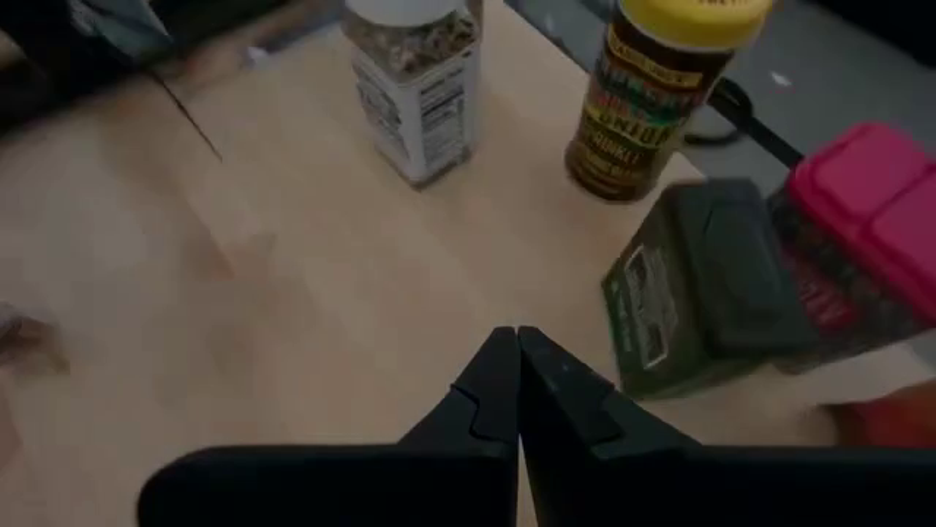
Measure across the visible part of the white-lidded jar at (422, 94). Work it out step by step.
Physical span ≈ 5.2 cm
Edges: (359, 94), (477, 94)
Apparent span = 477 - 359 = 118 px
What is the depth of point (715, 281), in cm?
13.0
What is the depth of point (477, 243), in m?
0.23
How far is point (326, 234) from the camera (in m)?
0.23
